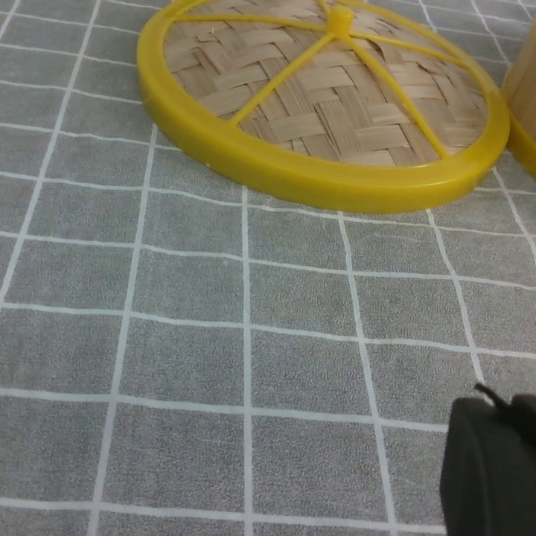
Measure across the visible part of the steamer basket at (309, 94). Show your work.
Actual size: about 21.3 cm
Edges: (146, 106), (505, 106)
Size in pixels = 505 - 146 = 359 px
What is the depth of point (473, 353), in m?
0.283
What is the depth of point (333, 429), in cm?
24.5
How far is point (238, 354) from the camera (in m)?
0.260
